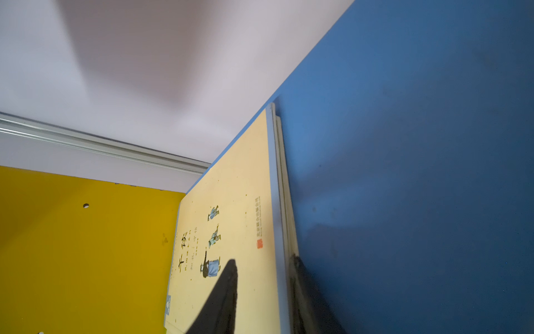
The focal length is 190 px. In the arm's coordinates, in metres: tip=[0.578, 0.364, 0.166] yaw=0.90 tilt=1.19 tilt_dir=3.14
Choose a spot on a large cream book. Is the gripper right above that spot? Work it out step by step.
Large cream book: at (234, 221)
Going straight down, the gripper lands at: (273, 269)
Gap right in the image ≈ -0.052 m
Gap up in the image ≈ 0.025 m
Image right, in the arm's axes = (cos(yaw), sin(yaw)) = (cos(0.90), sin(0.90)) = (0.622, 0.783)
Image up, in the arm's axes = (-sin(yaw), cos(yaw)) = (-0.783, 0.622)
Move = gap right × image right + gap up × image up = -0.052 × (0.622, 0.783) + 0.025 × (-0.783, 0.622) = (-0.052, -0.025) m
Goal = tip + move = (0.578, 0.364) + (-0.052, -0.025) = (0.526, 0.339) m
Distance to move = √((-0.052)² + (-0.025)²) = 0.058 m
Lined up (within 0.02 m)? 0.058 ≥ 0.02, so no
